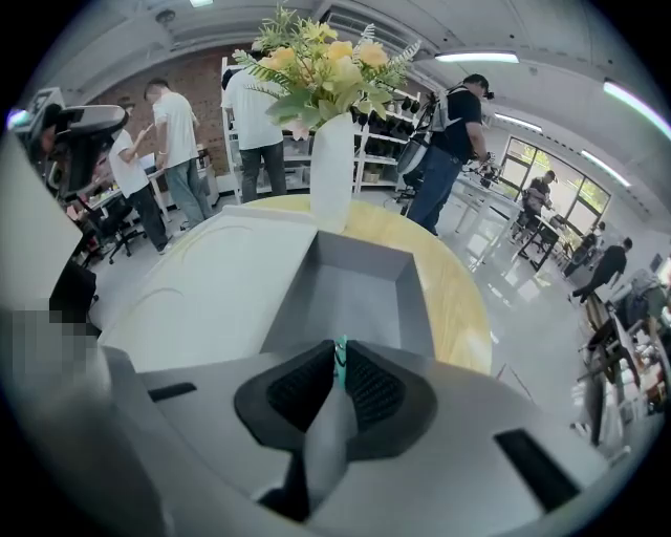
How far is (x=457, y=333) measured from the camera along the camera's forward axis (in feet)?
0.55

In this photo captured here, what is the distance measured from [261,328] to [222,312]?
3.2 cm

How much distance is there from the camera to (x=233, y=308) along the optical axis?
9.2 cm

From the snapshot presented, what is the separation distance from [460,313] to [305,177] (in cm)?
245.9

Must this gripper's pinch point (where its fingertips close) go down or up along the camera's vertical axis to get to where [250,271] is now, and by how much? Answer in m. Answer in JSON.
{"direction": "up", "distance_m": 0.047}

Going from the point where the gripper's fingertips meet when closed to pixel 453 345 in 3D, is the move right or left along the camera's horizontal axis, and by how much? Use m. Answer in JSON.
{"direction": "right", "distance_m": 0.145}

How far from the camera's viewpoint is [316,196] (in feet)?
0.80

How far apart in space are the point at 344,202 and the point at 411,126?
125.16 inches

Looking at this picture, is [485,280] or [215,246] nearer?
[215,246]

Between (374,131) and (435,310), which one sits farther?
(374,131)

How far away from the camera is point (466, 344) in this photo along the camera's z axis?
157 mm

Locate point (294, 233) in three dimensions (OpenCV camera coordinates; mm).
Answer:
(-49, -32, 159)

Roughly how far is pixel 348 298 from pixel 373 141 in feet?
9.42

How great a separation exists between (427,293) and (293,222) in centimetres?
21.0

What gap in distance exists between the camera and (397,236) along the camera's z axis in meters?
0.32

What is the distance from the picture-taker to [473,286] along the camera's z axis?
23.1 cm

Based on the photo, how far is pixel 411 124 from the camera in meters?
2.06

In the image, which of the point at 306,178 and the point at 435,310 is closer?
the point at 435,310

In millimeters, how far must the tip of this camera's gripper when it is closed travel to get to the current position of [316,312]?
65

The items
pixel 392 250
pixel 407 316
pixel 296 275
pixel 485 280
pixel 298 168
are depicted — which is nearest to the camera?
pixel 296 275

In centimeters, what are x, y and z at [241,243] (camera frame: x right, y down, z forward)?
(-9.7, -1.9, 13.9)

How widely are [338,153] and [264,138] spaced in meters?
1.49

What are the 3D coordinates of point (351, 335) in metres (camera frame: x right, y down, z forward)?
(0.011, 0.075, 0.156)

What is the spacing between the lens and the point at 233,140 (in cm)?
142.8

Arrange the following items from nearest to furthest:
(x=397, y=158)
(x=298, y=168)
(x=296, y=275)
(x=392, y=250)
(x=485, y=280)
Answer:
(x=296, y=275)
(x=392, y=250)
(x=485, y=280)
(x=298, y=168)
(x=397, y=158)

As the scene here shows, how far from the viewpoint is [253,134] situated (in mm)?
1034

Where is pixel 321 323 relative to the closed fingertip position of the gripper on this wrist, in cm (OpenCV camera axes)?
(-1.4, 1.0, 5.3)
